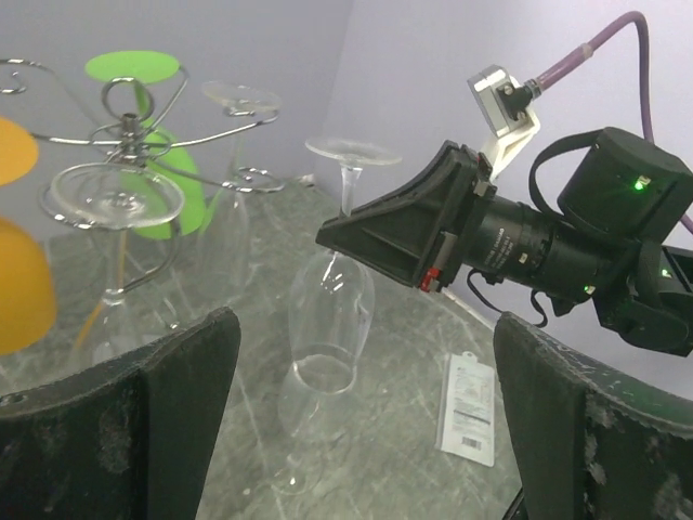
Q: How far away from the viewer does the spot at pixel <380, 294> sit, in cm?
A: ~79.8 centimeters
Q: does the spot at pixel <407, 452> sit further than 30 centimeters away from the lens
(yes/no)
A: yes
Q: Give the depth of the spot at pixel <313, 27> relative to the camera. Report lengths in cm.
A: ~81.4 centimeters
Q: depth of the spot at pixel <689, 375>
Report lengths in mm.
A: ~651 millimeters
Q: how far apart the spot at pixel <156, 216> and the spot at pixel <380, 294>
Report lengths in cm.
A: ~54.7 centimeters
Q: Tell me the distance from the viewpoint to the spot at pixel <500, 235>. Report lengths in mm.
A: ~317 millimeters
